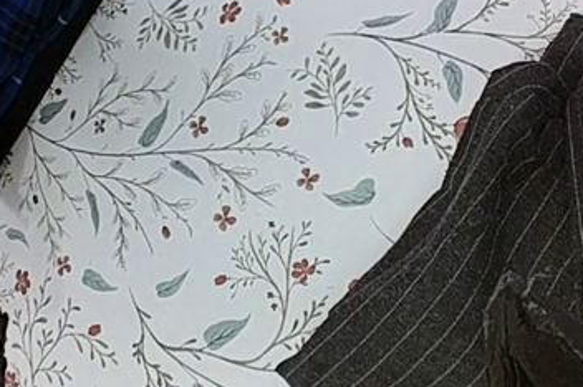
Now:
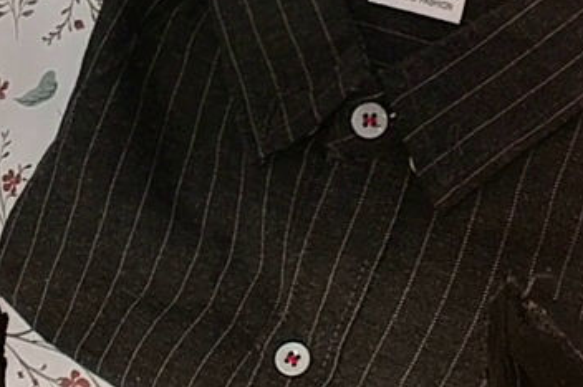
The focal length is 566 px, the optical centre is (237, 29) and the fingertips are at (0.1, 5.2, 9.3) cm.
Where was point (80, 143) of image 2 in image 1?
[436, 282]
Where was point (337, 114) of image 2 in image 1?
out of view
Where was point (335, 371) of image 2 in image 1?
out of view
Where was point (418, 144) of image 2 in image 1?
out of view
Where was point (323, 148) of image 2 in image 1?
out of view
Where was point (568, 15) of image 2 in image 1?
out of view
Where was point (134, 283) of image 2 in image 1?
out of view
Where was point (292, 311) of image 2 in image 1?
out of view
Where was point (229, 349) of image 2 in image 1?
out of view
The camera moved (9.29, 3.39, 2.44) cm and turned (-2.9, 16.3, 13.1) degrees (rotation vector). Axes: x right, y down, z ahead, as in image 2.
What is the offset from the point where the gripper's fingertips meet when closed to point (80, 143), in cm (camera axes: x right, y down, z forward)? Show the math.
In image 1: (436, 282)
Lens distortion: too large to triangulate
Depth by eye: about 19.1 cm
Right of the camera: about -5.5 cm
Down from the camera: about 4.0 cm
Offset = (right, down, depth) - fingertips = (-5.5, 4.0, 19.1) - (0.1, 5.2, 9.3) = (-5.6, -1.2, 9.8) cm
Between the fingers? no
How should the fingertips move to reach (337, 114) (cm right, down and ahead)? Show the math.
In image 1: out of view, so can't triangulate
Depth by eye: about 17.4 cm
Right of the camera = (x - centre x) * depth / focal length = (337 - 237) * 17.4 / 566 = 3.1 cm
Down from the camera = (y - centre y) * depth / focal length = (114 - 29) * 17.4 / 566 = 2.6 cm
Offset = (right, down, depth) - fingertips = (3.1, 2.6, 17.4) - (0.1, 5.2, 9.3) = (3.0, -2.6, 8.1) cm
Between the fingers? no
